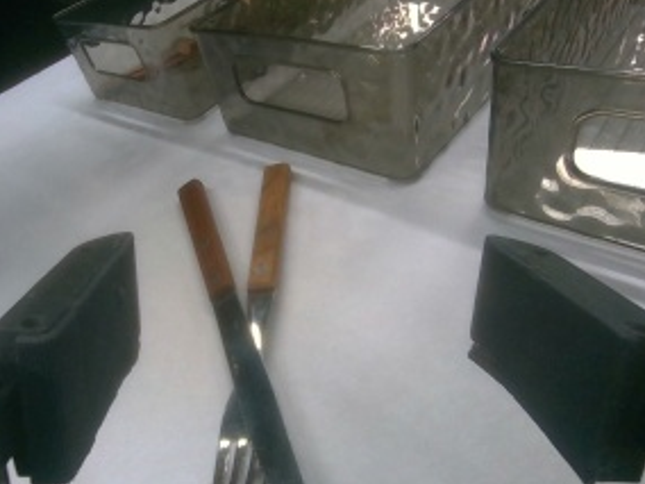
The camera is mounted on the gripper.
Question: Is the camera closer to the point at (337, 357) than to the point at (634, 76)?
Answer: no

Question: the depth at the point at (237, 323)? [inches]
Answer: 8.3 inches

Question: Guess how far the point at (248, 232) is from the lens. [inches]
Answer: 10.5 inches

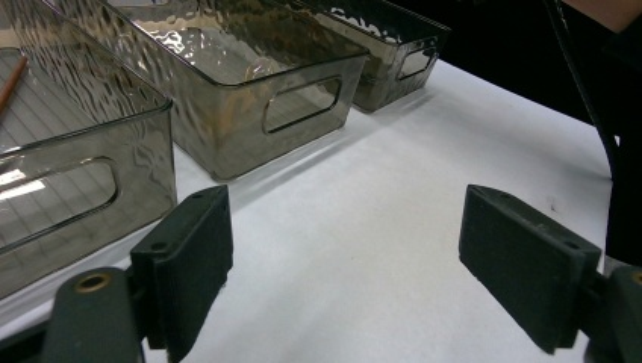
Question: Is the camera closer to the point at (526, 321) than to the point at (536, 129)?
Answer: yes

Question: the depth at the point at (367, 200)? [inches]
Answer: 10.0 inches

Question: Guess how far the point at (373, 250) is from the lens. [inches]
Answer: 8.7 inches

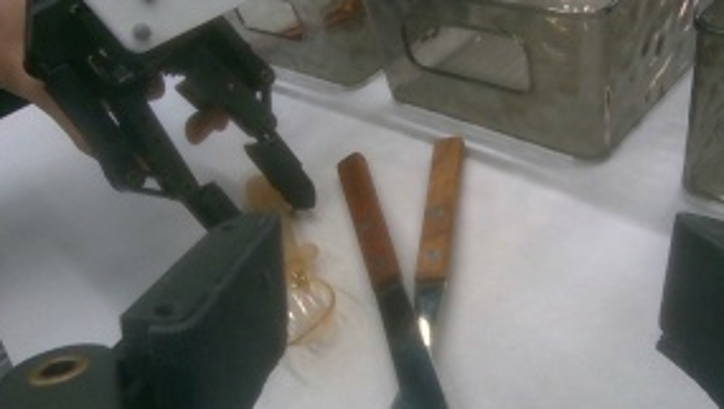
Question: Is the camera closer to the point at (273, 19) than to the point at (501, 379)?
Answer: no

Question: the depth at the point at (44, 57)? [inches]
Answer: 8.6 inches

Question: Guess how far the point at (585, 379) is from the lens. [inches]
Answer: 7.0 inches

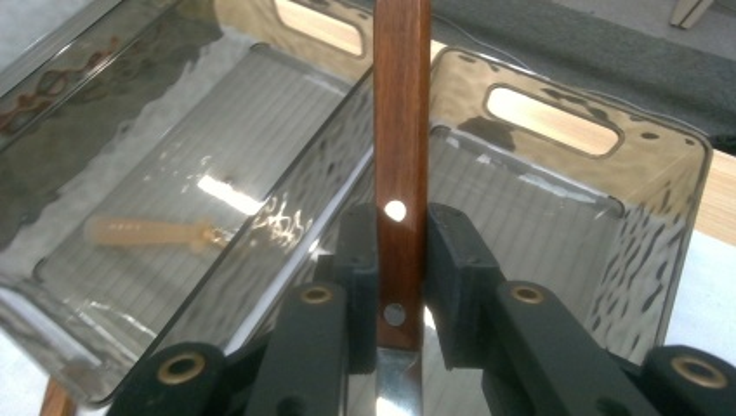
Question: Is the camera closer to the point at (497, 373) than to the point at (669, 201)?
Answer: yes

Question: the depth at the point at (396, 247)? [inches]
Answer: 3.3 inches

Question: Guess how far the point at (165, 73) is from the lens. [inches]
Answer: 11.3 inches

